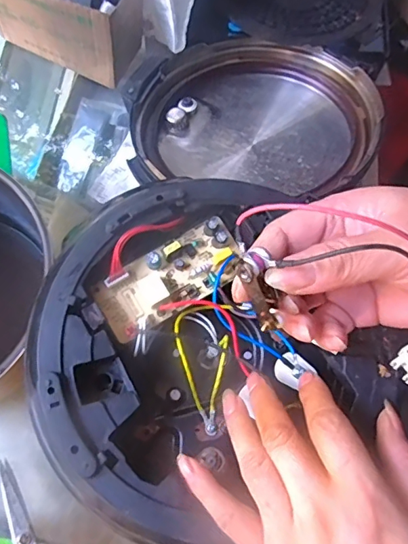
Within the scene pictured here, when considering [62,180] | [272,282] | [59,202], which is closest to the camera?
[272,282]

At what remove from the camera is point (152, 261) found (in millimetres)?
341

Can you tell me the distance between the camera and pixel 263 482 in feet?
0.875

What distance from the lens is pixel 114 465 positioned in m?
0.289

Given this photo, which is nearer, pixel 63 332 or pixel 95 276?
pixel 63 332

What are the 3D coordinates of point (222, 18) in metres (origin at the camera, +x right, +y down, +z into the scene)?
(0.022, -0.320, 0.613)

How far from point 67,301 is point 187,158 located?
0.291 metres

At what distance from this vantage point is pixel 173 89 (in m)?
0.597

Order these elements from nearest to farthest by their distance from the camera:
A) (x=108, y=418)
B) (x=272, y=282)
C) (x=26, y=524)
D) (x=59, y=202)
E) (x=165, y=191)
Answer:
(x=272, y=282) → (x=108, y=418) → (x=165, y=191) → (x=26, y=524) → (x=59, y=202)

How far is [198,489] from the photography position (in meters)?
0.279

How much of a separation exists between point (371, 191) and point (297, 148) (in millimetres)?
301

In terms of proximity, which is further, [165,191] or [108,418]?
[165,191]

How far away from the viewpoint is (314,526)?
243 mm

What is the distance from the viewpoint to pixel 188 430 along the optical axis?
34.7 cm

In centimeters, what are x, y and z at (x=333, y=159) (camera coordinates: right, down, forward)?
(13.9, -12.2, 53.1)

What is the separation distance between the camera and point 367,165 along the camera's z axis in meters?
0.492

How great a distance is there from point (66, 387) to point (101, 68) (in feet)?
1.485

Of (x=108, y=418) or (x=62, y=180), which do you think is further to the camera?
(x=62, y=180)

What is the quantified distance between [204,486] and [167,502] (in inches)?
1.08

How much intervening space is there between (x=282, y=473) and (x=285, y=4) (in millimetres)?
566

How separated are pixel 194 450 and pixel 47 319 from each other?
5.52 inches

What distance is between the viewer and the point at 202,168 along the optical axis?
547 millimetres

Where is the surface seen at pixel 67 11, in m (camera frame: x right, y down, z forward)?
(-0.153, -0.290, 0.530)
